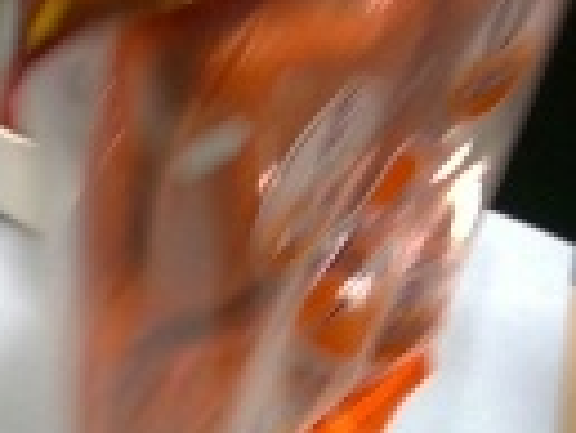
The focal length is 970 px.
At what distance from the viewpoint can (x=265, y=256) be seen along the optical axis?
18.1 cm

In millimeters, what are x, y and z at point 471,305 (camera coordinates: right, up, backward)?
(87, -43, -504)

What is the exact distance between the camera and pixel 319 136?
0.580ft

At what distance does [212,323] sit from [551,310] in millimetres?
373

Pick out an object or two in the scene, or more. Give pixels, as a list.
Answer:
- hanging bag (279, 158)

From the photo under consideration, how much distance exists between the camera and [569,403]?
0.483 meters

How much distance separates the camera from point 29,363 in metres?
0.370

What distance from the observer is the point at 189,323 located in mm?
176

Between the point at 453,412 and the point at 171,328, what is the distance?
281 millimetres

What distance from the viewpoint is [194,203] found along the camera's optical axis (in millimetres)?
160

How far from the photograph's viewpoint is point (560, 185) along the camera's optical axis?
0.804m

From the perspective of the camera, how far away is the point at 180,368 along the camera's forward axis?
18.1 centimetres

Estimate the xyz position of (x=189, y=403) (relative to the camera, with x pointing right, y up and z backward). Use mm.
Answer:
(-19, -36, -188)
